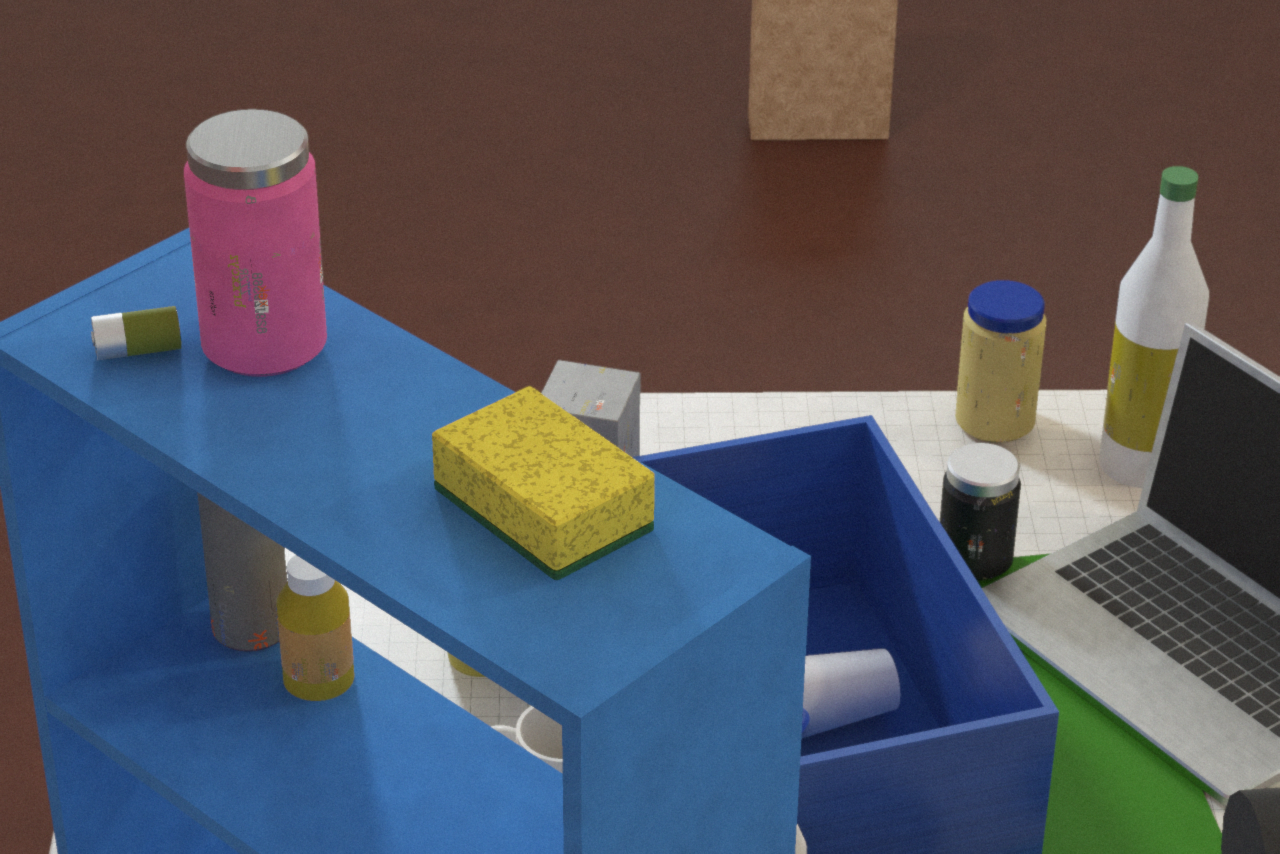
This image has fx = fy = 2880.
A ruler laid along the sponge at (543, 482) would read about 12 cm.
As for the battery at (136, 333) and the jar at (1000, 361), the farther away is the jar.
Edge to edge, the sponge at (543, 482) spans 8 cm.
From the viewpoint of this photo, the sponge at (543, 482) is 155 cm away.
